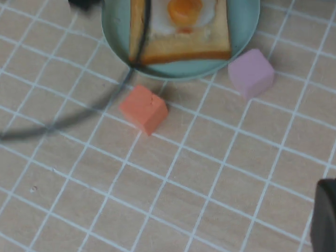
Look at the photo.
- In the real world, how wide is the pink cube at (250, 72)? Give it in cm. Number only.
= 4.3
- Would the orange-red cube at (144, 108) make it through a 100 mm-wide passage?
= yes
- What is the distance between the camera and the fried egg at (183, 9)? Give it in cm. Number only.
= 48.6
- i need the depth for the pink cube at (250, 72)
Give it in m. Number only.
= 0.439
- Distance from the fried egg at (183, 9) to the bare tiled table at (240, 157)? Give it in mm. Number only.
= 179
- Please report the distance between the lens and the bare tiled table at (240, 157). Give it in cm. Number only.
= 44.1
